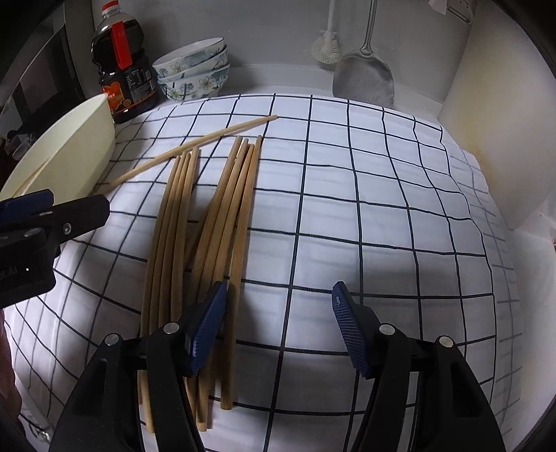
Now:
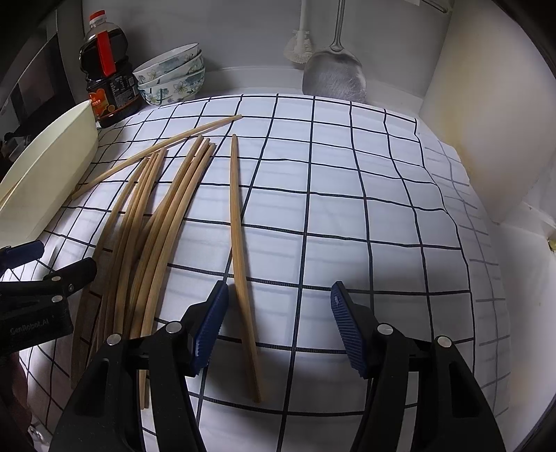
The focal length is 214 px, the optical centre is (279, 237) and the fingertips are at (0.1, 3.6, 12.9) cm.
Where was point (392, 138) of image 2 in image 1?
[422, 146]
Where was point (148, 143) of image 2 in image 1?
[175, 141]
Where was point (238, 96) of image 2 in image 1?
[271, 95]
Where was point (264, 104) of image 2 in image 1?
[299, 105]
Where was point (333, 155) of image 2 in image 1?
[371, 163]
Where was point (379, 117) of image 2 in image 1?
[409, 124]
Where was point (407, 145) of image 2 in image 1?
[435, 153]
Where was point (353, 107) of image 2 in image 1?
[386, 113]
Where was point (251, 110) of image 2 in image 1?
[287, 111]
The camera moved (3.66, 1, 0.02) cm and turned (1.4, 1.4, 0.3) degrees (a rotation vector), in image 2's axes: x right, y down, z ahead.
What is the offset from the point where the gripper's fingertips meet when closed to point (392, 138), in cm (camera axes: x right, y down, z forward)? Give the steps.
Match in image 1: (422, 146)
Lens distortion: too large to triangulate
Depth: about 21.5 cm
Right of the camera: about 13.9 cm
Down from the camera: about -12.0 cm
Offset = (right, down, depth) - fingertips = (13.9, -12.0, 21.5) - (0.1, 3.6, 12.9) = (13.8, -15.6, 8.6) cm
Between the fingers? no
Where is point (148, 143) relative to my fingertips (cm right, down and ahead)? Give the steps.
Match in image 1: (175, 141)
Lens distortion: too large to triangulate
Depth: about 21.5 cm
Right of the camera: about -16.5 cm
Down from the camera: about -11.8 cm
Offset = (right, down, depth) - fingertips = (-16.5, -11.8, 21.5) - (0.1, 3.6, 12.9) = (-16.6, -15.4, 8.6) cm
Between the fingers? no
